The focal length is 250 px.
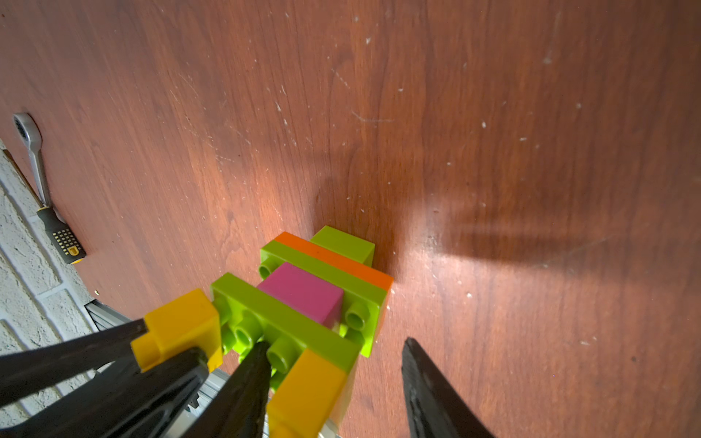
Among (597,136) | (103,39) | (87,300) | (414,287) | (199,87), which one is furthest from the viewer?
(87,300)

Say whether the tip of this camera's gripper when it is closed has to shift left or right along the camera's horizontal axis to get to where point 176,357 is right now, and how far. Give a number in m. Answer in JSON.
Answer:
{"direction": "left", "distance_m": 0.056}

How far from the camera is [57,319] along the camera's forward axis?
0.557 m

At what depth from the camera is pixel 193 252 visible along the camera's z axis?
0.761 ft

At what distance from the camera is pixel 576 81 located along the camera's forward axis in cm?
7.6

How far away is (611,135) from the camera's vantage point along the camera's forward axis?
0.077 m

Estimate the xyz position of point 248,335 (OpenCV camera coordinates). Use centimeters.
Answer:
(-3.2, 4.0, 8.7)

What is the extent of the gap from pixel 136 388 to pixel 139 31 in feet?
0.634

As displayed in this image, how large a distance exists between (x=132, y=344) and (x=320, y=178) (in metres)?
0.097

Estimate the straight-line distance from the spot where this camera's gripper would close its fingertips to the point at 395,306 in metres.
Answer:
0.055

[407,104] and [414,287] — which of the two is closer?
[407,104]

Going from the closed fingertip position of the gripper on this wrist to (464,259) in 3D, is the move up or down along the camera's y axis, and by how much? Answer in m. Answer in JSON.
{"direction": "up", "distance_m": 0.032}

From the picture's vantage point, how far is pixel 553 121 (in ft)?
0.267

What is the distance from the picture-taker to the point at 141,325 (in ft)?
0.292

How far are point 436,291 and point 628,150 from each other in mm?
84

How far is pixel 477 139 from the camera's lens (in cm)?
9.3

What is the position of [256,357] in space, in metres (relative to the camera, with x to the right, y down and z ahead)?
(-0.026, 0.043, 0.079)

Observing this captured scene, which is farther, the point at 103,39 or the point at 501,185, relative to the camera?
the point at 103,39

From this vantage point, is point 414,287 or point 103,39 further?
point 103,39

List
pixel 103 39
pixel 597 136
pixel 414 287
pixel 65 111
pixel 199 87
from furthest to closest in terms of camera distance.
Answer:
pixel 65 111
pixel 103 39
pixel 199 87
pixel 414 287
pixel 597 136

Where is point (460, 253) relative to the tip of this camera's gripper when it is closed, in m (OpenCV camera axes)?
(0.055, -0.034, 0.016)

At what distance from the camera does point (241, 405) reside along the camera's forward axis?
6.3 cm

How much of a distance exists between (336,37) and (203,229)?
0.175 meters

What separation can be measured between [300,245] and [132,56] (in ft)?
0.591

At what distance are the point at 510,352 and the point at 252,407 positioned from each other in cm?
11.8

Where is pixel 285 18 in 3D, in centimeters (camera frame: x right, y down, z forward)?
(-2.4, -8.3, 11.1)

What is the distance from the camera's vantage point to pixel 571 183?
0.279ft
